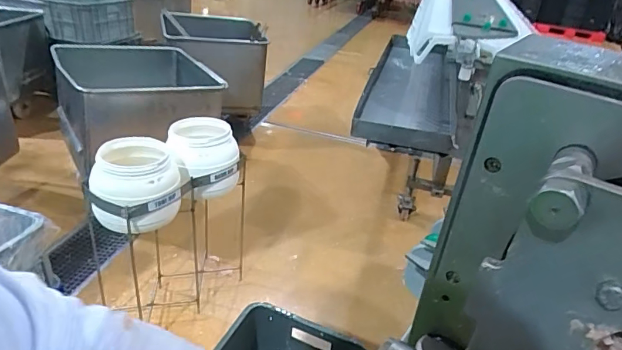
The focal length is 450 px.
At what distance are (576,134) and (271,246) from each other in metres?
1.897

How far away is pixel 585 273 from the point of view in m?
0.327

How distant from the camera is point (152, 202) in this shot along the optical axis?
4.469ft

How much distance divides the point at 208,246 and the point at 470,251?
5.626 ft

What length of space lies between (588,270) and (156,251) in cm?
193.9

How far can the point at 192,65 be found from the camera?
100.13 inches

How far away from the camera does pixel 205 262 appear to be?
1982 mm

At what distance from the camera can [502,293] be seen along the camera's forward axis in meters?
0.373

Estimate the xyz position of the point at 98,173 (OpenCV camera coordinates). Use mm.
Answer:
(-628, -4, 1333)

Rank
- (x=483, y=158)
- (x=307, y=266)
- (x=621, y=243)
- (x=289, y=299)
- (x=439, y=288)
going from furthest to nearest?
(x=307, y=266), (x=289, y=299), (x=439, y=288), (x=483, y=158), (x=621, y=243)

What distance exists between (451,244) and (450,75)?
7.544 ft

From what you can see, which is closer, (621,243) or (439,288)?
(621,243)

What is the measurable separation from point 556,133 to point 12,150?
2.435 metres

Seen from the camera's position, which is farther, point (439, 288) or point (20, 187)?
point (20, 187)

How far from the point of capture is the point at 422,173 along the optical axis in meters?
2.510

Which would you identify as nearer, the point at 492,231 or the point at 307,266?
the point at 492,231

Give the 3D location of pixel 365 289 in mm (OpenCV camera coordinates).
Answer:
(236, 493, 1940)

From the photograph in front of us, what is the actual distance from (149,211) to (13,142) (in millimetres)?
1283

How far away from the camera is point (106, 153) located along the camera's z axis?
142.0cm

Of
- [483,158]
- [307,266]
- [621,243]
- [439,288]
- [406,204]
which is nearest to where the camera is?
[621,243]

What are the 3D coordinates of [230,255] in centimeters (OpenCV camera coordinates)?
(-35.7, 35.7, 201.0)

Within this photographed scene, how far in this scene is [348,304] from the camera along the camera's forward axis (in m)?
1.863

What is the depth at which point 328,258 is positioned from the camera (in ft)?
7.082
